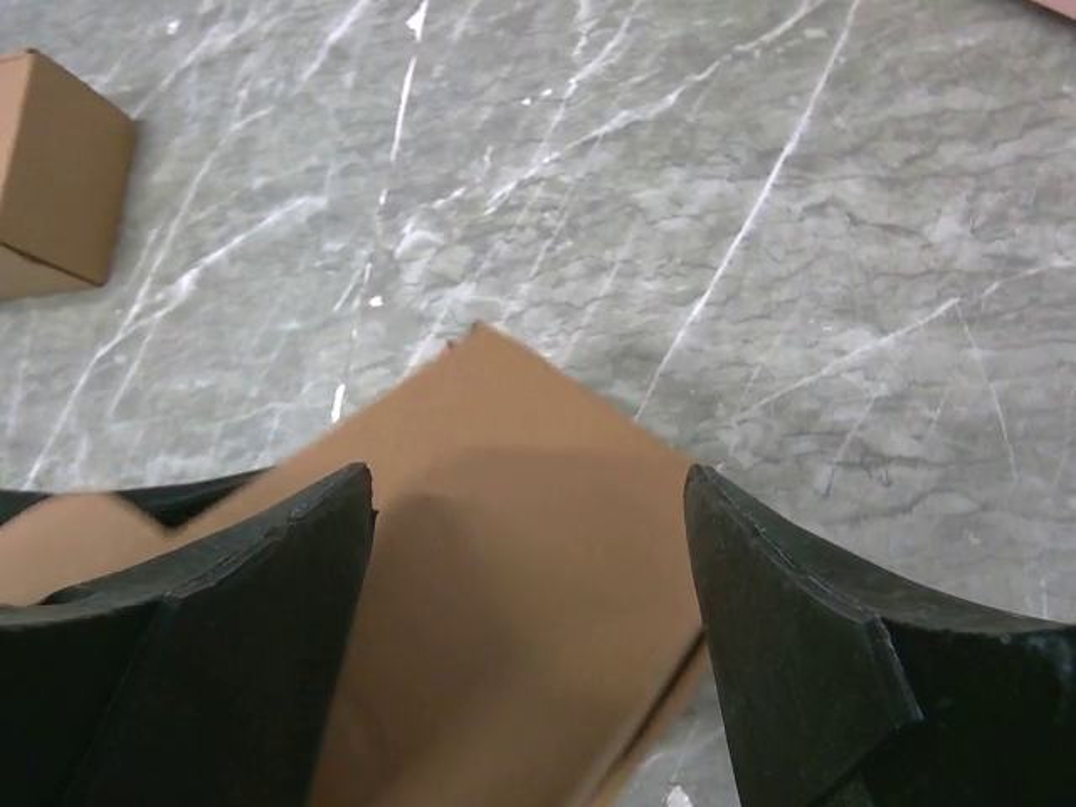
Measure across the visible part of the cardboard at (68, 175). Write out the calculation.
Actual size ≈ 11.8 cm
Edges: (68, 73), (68, 290)
Size in the image = 290 − 73 = 217 px
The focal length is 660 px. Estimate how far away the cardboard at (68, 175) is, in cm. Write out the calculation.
Depth = focal length × actual size / size in the image = 660 × 11.8 / 217 = 35.9 cm
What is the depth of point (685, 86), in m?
0.30
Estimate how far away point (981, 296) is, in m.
0.24
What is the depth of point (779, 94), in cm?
28.4
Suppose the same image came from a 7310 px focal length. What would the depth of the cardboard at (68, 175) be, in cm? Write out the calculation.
Depth = focal length × actual size / size in the image = 7310 × 11.8 / 217 = 397.5 cm
